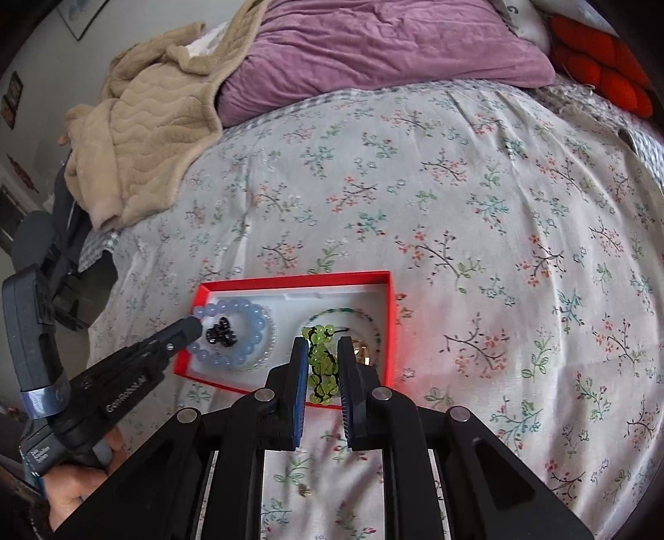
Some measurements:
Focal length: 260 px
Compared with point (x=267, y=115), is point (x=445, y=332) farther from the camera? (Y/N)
N
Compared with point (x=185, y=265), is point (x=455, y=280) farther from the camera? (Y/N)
N
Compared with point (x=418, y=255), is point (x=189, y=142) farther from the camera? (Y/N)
Y
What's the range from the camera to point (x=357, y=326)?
It's about 18.2cm away.
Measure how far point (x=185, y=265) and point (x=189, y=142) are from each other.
The distance is about 39.7cm.
